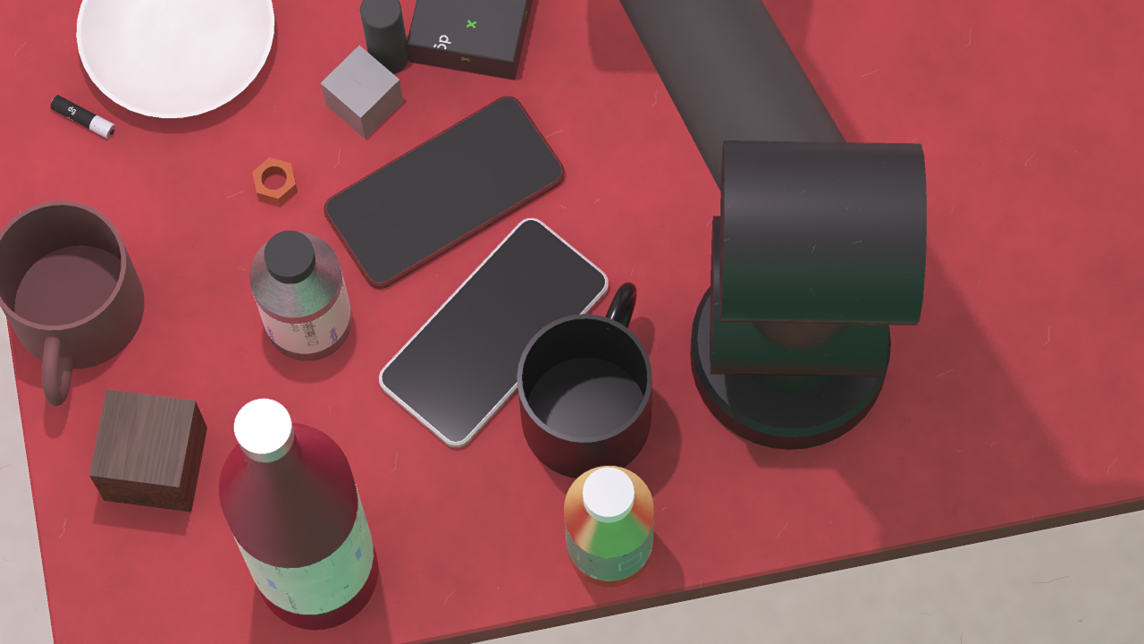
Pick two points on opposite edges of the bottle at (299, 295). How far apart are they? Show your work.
Real size: about 5.5 cm
Opposite edges: (258, 309), (343, 281)
Apparent size = sqrt((343 - 258)^2 + (309 - 281)^2) = 89 px
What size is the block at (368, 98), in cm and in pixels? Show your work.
Real size: about 4.6 cm
Opposite edges: (337, 67), (387, 117)
Apparent size = sqrt((387 - 337)^2 + (117 - 67)^2) = 71 px
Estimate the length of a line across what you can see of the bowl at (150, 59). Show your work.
Real size: about 12.0 cm
Opposite edges: (81, 59), (265, 59)
Apparent size = 265 - 81 = 184 px
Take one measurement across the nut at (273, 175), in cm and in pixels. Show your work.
Real size: about 3.3 cm
Opposite edges: (269, 157), (280, 205)
Apparent size = sqrt((280 - 269)^2 + (205 - 157)^2) = 49 px
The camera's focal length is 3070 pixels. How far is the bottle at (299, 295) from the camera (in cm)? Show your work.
Distance from the camera = focal length * real size / apparent size = 3070 * 5.5 / 89 = 189.7 cm
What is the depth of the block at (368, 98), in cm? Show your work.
Distance from the camera = focal length * real size / apparent size = 3070 * 4.6 / 71 = 198.9 cm
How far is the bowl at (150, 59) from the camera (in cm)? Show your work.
Distance from the camera = focal length * real size / apparent size = 3070 * 12.0 / 184 = 200.2 cm
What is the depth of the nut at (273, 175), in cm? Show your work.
Distance from the camera = focal length * real size / apparent size = 3070 * 3.3 / 49 = 206.8 cm
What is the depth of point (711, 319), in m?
1.831
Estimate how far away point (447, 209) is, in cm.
197.9
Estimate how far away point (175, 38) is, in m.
2.026
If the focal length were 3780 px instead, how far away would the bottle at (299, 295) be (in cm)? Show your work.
Distance from the camera = focal length * real size / apparent size = 3780 * 5.5 / 89 = 233.6 cm
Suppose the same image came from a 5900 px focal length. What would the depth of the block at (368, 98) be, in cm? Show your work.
Distance from the camera = focal length * real size / apparent size = 5900 * 4.6 / 71 = 382.3 cm
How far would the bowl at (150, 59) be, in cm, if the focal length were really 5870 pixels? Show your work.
Distance from the camera = focal length * real size / apparent size = 5870 * 12.0 / 184 = 382.8 cm
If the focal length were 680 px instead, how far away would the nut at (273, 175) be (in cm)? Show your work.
Distance from the camera = focal length * real size / apparent size = 680 * 3.3 / 49 = 45.8 cm
